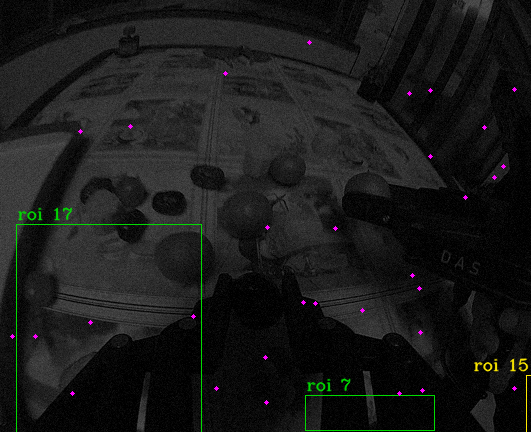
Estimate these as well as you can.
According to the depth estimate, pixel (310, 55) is 1155 mm from the camera.
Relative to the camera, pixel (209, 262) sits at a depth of 135 mm.
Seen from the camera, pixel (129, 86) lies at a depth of 302 mm.
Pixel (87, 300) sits 113 mm from the camera.
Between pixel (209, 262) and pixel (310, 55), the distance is 1492 mm.
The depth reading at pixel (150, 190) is 183 mm.
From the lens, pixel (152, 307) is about 126 mm away.
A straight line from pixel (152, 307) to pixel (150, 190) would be 104 mm long.
